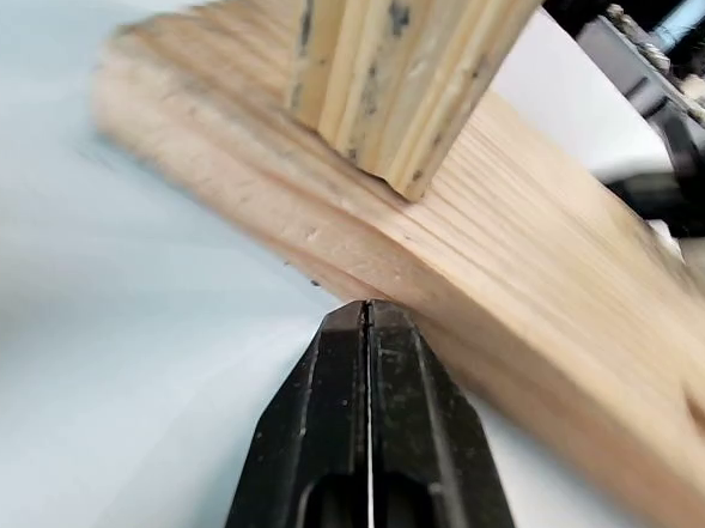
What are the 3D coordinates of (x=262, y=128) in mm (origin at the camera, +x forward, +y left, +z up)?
(89, 21, 32)

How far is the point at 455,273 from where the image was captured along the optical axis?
0.091m

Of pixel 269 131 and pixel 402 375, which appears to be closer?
pixel 402 375

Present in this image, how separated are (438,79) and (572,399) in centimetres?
8.6

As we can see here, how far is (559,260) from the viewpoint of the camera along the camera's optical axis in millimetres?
127

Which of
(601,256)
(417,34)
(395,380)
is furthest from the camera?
(601,256)

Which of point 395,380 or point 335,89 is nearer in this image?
point 395,380

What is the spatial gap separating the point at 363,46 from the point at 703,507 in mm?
156

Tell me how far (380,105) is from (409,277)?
4.1 cm

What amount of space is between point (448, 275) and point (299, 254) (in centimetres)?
4.1

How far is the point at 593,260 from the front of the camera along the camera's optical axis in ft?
0.468

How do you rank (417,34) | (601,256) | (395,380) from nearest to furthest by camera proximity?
(395,380) < (417,34) < (601,256)

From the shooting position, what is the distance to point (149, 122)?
0.092 metres

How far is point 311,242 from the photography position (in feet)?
0.321

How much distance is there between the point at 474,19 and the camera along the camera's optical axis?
0.257 ft

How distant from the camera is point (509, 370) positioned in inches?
3.72

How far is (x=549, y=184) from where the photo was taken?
0.168 metres

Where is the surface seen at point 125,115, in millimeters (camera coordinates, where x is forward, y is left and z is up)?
(92, 55, 36)

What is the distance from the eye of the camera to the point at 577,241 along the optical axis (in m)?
0.147

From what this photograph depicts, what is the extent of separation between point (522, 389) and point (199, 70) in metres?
0.115

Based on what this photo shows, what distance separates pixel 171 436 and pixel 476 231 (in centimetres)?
9.4

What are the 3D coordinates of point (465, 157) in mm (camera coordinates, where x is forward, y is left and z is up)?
(138, -42, 40)

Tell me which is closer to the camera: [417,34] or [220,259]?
[417,34]
